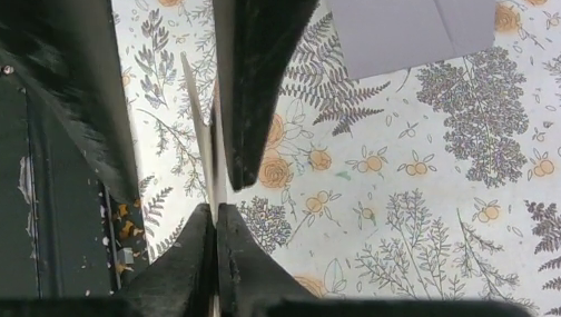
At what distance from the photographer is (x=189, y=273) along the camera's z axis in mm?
89

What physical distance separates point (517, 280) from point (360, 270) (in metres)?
0.112

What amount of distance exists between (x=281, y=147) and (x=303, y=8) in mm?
336

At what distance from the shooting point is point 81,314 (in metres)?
0.032

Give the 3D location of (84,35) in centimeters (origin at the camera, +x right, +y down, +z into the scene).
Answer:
(-3.2, -2.0, 7.5)

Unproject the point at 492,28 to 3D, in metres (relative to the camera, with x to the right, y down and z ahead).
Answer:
(0.184, -0.115, 0.448)

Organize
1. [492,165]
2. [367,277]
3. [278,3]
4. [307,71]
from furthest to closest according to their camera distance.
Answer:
[307,71] > [492,165] > [367,277] > [278,3]

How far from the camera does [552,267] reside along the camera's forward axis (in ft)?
1.241

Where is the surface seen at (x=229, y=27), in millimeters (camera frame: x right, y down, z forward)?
(-9, -22, 81)

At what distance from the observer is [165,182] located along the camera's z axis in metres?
0.403

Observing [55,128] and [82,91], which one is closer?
[82,91]

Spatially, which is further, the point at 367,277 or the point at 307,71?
the point at 307,71

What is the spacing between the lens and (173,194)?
399 millimetres

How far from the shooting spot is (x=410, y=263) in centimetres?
37.9

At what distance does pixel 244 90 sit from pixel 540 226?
366mm

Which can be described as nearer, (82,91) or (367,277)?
(82,91)

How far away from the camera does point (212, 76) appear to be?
1.436 feet

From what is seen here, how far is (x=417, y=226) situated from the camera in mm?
389

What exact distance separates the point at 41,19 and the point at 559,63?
463 millimetres

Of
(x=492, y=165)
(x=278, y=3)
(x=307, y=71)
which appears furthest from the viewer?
(x=307, y=71)

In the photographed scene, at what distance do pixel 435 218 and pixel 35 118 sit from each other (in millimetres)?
358

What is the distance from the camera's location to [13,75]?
0.437m

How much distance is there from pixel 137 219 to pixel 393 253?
0.212m
